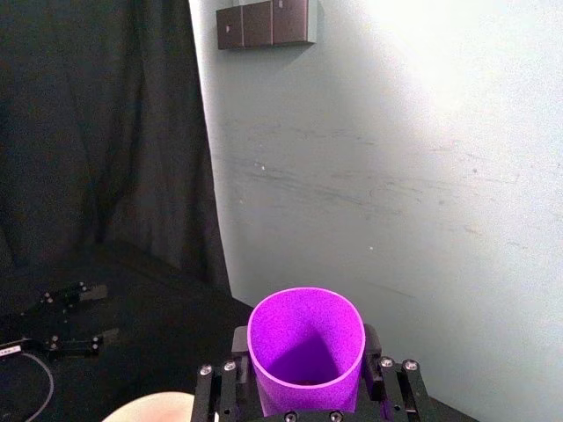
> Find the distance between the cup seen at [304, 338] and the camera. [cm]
about 17.0 cm
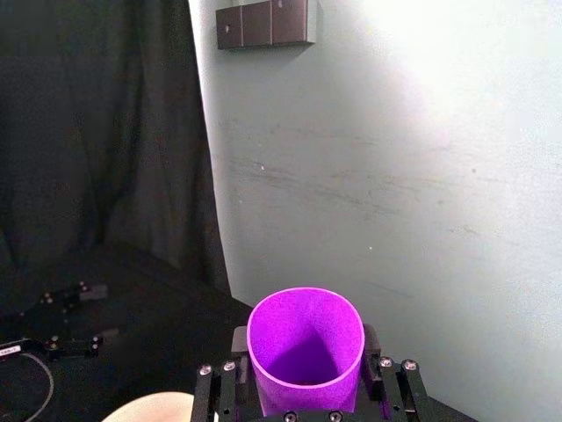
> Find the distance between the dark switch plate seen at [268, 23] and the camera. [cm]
about 74.9 cm
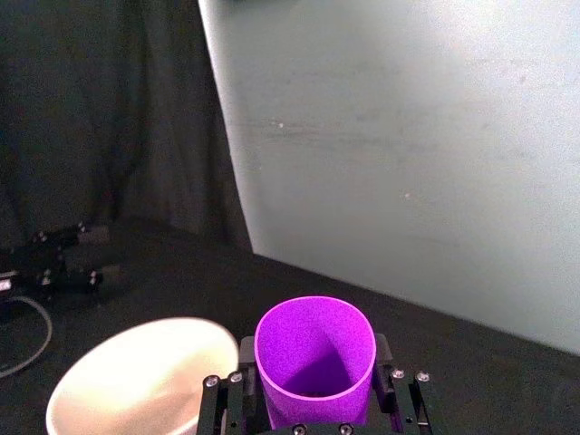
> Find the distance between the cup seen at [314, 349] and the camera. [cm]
about 17.1 cm
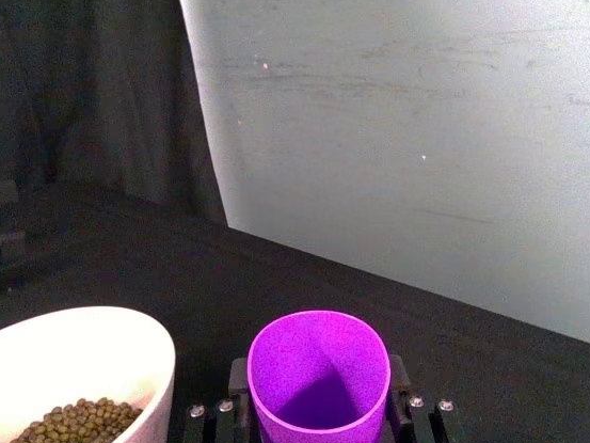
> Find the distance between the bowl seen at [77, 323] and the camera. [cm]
about 26.0 cm
